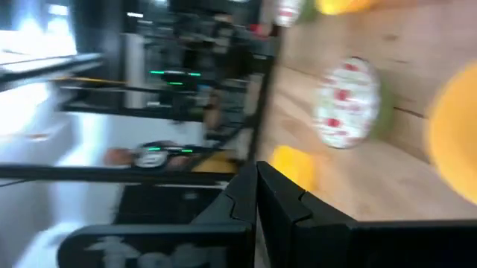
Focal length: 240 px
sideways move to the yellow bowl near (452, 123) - 17.0 centimetres to the right
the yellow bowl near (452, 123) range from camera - 20.1 centimetres
